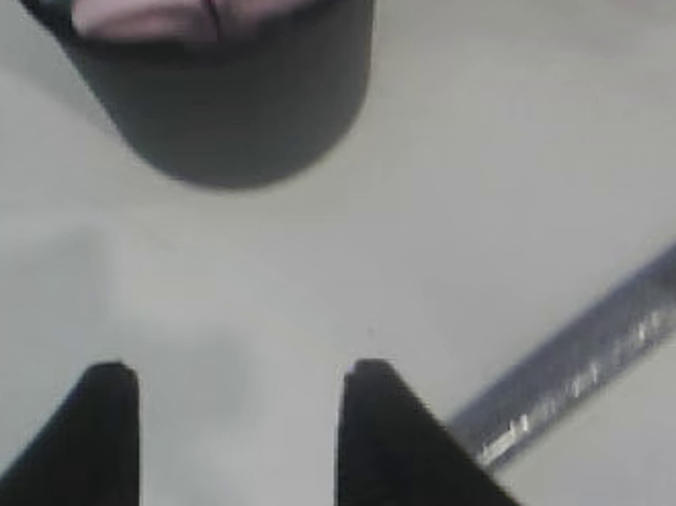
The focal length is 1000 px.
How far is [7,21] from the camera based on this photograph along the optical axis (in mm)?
303

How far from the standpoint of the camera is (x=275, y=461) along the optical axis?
10.84 inches

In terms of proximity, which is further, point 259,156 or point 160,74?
point 259,156

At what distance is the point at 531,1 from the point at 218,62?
139 millimetres

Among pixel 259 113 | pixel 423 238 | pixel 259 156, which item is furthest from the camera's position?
pixel 423 238

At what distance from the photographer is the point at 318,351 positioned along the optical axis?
281 millimetres

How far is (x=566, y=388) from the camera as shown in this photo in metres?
0.28

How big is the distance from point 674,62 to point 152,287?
163mm

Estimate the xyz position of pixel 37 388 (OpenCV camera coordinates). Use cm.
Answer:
(-8.4, 3.8, 27.9)

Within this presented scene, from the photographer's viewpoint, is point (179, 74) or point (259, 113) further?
point (259, 113)

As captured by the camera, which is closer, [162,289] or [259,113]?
[259,113]

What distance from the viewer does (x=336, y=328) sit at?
283 mm

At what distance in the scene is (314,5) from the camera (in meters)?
0.20

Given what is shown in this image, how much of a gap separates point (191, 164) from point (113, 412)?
0.17m

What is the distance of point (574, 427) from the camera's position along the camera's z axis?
27.8cm

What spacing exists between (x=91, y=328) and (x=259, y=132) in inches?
3.19

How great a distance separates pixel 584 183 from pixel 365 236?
6.2 centimetres

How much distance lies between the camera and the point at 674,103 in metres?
0.30

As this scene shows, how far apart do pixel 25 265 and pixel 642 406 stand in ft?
0.56

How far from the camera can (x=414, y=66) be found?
299mm

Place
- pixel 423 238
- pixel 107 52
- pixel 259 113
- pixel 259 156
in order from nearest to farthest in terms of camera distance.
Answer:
pixel 107 52 < pixel 259 113 < pixel 259 156 < pixel 423 238

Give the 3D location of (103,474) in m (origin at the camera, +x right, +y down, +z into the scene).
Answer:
(-0.022, 0.020, 0.093)

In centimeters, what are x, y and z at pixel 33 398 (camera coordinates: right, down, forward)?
(-8.5, 4.1, 27.9)
